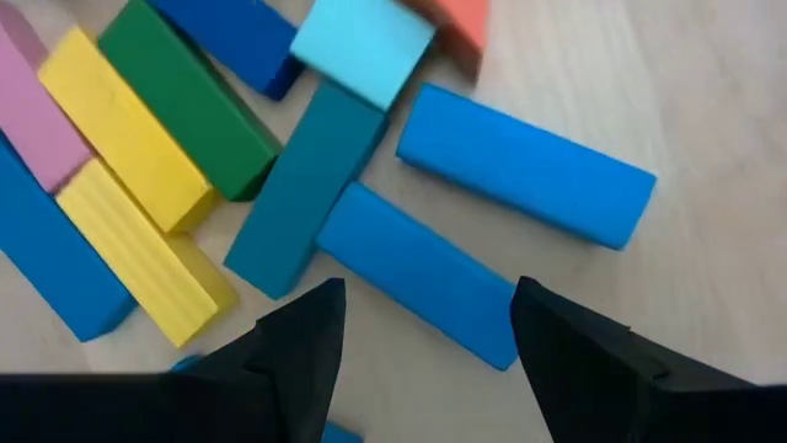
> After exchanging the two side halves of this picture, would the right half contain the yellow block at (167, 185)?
yes
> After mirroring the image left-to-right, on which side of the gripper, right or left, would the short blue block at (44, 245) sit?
right
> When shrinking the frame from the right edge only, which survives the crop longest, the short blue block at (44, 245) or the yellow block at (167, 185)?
the short blue block
